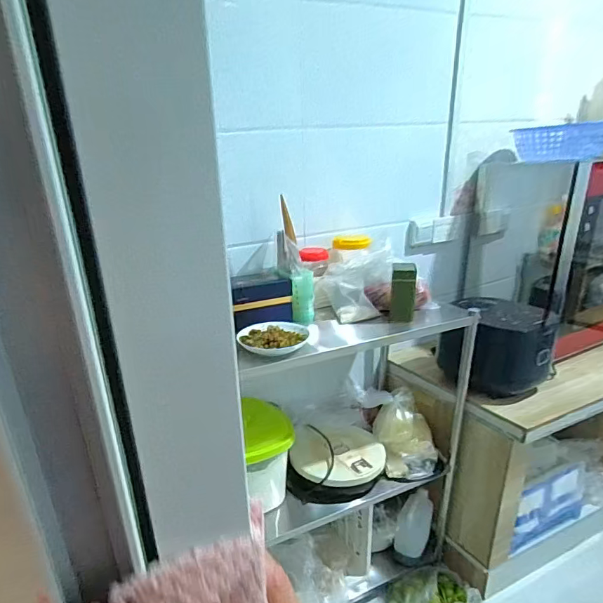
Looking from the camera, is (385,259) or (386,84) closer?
(385,259)

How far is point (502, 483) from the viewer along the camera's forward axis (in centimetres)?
132.4

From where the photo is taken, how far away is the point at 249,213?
1389 mm

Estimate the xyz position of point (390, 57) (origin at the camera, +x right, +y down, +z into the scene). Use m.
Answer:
(0.242, -0.683, 1.428)

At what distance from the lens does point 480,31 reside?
6.246ft

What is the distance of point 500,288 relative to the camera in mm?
1879

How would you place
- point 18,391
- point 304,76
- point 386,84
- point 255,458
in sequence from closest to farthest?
point 18,391
point 255,458
point 304,76
point 386,84

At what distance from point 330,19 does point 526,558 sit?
1750mm

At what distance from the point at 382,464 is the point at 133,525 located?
1.248 metres

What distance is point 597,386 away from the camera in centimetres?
149.5

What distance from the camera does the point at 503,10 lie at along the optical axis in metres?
1.872

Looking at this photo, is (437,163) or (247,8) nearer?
(247,8)

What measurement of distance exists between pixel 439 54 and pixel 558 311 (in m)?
0.849

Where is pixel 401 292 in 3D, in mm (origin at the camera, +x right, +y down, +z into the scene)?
(254, -14, 1223)

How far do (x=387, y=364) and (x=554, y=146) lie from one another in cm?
88.3

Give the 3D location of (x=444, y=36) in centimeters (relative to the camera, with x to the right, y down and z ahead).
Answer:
(40.2, -75.1, 147.2)

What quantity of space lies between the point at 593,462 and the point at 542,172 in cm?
103.7

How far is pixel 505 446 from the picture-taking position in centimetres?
128.9

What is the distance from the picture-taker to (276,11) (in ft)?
4.081

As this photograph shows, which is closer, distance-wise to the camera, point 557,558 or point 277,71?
point 277,71

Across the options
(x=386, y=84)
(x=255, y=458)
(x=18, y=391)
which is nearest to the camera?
(x=18, y=391)

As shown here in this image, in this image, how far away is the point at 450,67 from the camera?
1511 mm

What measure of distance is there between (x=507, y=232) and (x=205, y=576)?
1887mm
